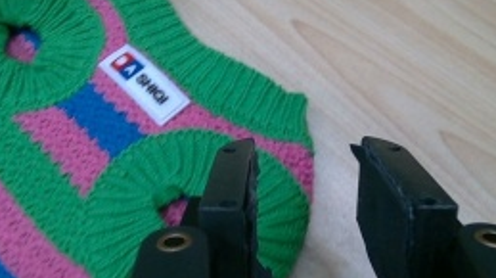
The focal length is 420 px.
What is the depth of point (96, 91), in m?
0.154
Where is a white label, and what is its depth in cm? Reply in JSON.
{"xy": [129, 68], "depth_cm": 15.9}
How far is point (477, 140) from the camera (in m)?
0.152
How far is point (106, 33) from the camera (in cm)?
16.6
